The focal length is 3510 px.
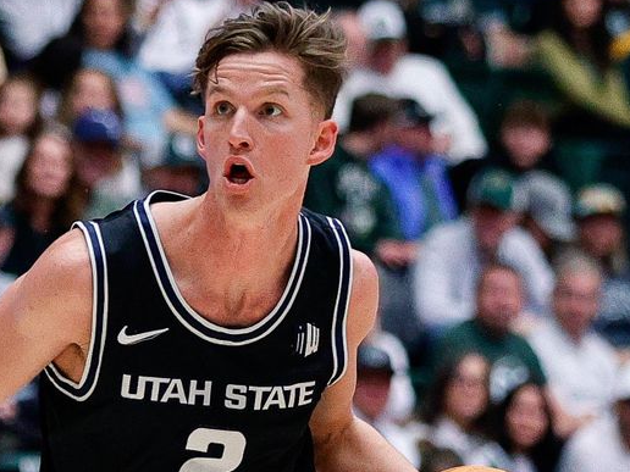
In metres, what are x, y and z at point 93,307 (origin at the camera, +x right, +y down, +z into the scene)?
(-0.45, 0.14, 7.05)

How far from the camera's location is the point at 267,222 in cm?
730

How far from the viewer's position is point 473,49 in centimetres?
2391

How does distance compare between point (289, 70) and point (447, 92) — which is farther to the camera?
point (447, 92)

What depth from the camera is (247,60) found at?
715 centimetres

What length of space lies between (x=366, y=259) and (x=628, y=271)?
42.9 ft

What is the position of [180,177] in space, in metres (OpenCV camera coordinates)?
(-0.65, -0.28, 16.84)

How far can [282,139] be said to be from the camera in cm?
711

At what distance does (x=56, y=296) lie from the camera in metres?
6.93

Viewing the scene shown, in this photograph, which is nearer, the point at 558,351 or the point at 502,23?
the point at 558,351

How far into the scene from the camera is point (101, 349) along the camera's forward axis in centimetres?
712

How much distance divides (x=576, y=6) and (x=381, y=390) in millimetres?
8401

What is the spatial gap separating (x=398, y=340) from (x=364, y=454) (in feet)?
33.6

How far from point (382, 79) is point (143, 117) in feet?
8.59

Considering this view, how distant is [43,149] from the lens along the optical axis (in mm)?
16388

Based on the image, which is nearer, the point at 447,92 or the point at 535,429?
the point at 535,429

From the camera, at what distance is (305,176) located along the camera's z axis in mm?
7392

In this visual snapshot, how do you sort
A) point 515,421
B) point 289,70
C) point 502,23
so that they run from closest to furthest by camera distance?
point 289,70 → point 515,421 → point 502,23

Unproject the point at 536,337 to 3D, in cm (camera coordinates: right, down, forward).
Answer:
(118, 54, 1879)

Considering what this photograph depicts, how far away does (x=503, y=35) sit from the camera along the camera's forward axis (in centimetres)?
2444

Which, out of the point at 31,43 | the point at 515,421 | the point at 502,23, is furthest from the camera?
the point at 502,23

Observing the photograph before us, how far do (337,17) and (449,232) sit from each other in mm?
2944

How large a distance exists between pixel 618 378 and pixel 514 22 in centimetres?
692
